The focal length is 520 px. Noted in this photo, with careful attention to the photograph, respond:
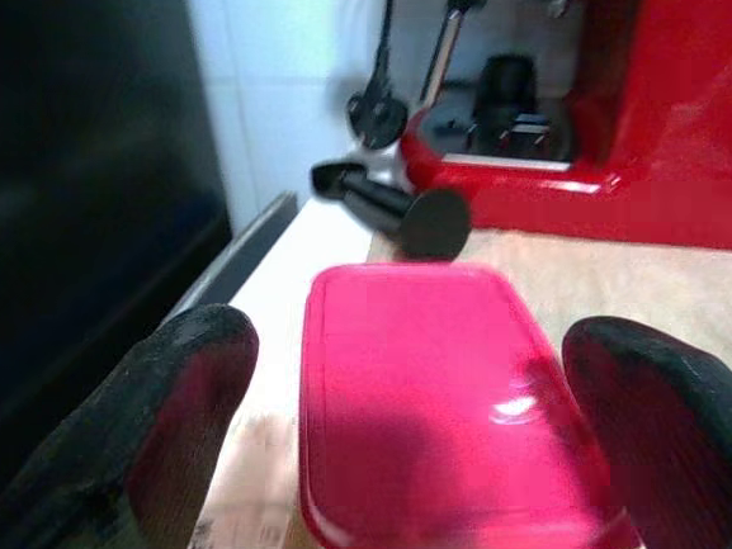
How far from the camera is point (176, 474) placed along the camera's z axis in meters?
0.069

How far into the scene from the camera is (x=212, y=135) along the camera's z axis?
56.3cm

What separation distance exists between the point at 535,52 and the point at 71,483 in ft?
1.596

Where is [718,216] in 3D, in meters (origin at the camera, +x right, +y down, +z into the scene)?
(0.202, -0.033, 0.292)

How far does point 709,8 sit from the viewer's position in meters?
0.248

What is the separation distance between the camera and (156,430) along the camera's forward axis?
0.062m

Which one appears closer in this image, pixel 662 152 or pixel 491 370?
pixel 491 370

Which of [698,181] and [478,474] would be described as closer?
[478,474]

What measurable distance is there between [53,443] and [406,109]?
35.0 cm

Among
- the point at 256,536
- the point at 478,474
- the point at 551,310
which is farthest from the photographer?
the point at 551,310

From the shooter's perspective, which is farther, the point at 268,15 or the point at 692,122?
the point at 268,15

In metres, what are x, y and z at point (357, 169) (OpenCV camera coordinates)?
(-0.006, -0.077, 0.378)

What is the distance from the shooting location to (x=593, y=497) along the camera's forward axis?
87 millimetres

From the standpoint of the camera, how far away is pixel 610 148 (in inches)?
11.65

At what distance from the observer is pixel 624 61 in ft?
0.909

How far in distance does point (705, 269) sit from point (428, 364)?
0.800 feet

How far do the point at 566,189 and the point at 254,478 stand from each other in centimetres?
23.7

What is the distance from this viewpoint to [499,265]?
0.299 metres

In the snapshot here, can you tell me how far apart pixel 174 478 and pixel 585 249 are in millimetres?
291

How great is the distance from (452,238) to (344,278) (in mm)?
162

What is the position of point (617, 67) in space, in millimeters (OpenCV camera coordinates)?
(142, -117, 291)

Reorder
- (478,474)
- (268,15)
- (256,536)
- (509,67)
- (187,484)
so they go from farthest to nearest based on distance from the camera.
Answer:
(268,15) > (509,67) > (256,536) > (478,474) > (187,484)

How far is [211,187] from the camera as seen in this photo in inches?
22.16
